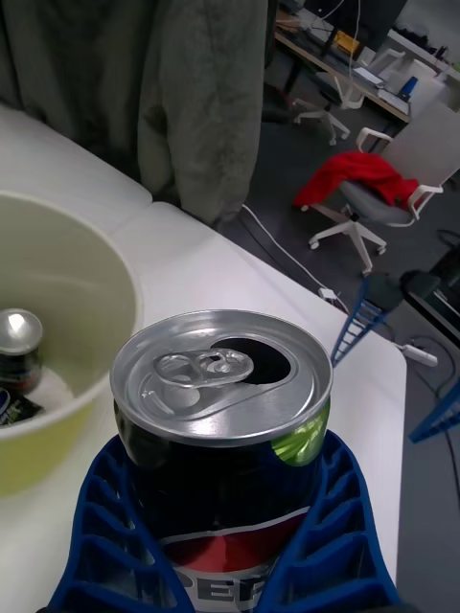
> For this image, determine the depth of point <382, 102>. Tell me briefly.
The camera is separated from point <382, 102> by 2.57m.
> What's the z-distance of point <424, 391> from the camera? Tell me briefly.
The camera sees point <424, 391> at a depth of 1.96m.
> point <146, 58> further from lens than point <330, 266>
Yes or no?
no
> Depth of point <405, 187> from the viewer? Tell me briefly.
Point <405, 187> sits 2.14m from the camera.
